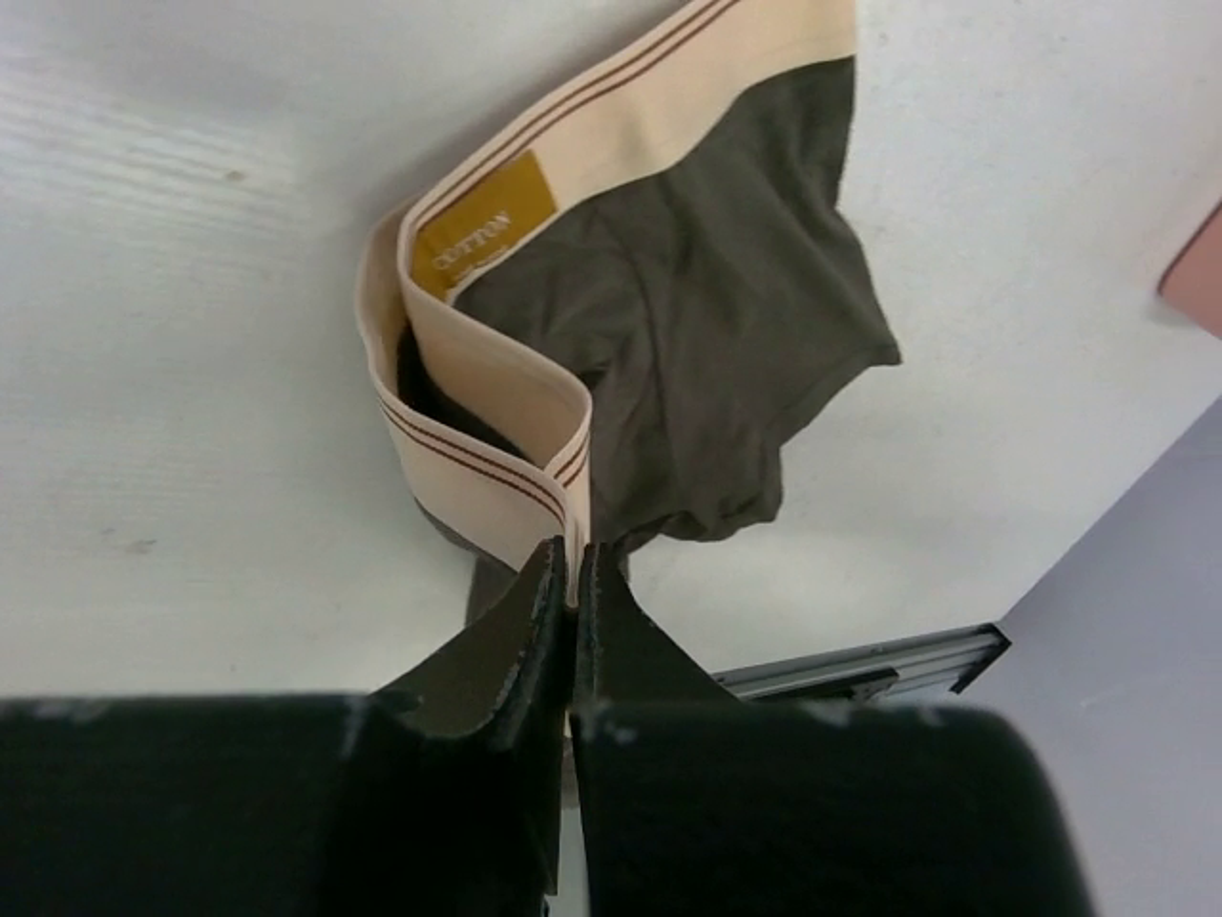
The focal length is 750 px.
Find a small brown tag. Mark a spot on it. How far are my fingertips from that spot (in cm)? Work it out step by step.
Where the fingertips would meet: pixel (579, 548), depth ≈ 14.9 cm
Small brown tag: pixel (478, 230), depth ≈ 21.8 cm
Ahead = object depth − fingertip depth = 21.8 − 14.9 = 6.9 cm
Right of the fingertips ≈ -3.2 cm
Down from the fingertips ≈ -8.5 cm
Total distance = √(ahead² + right² + down²) = √(6.9² + (-3.2)² + (-8.5)²) = 11.4 cm
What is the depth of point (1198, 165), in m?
0.398
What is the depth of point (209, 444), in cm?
23.6
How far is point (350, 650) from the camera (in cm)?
33.4
